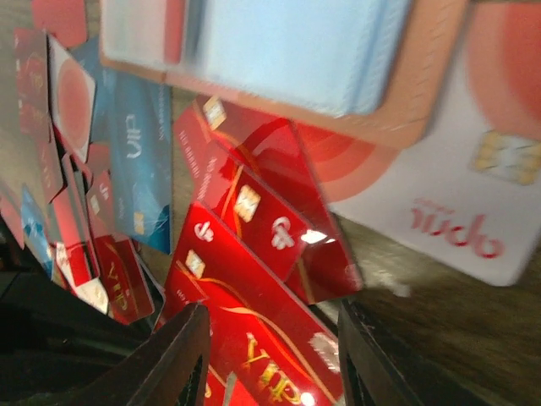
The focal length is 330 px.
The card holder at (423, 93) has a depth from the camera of 70 millimeters.
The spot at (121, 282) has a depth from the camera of 194 millimeters.
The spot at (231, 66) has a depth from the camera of 98 millimeters.
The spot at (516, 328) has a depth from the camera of 70 millimeters.
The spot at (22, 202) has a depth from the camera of 326 millimeters.
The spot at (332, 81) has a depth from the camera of 77 millimeters.
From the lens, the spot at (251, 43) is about 91 millimeters away.
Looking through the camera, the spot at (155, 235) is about 161 millimeters away.
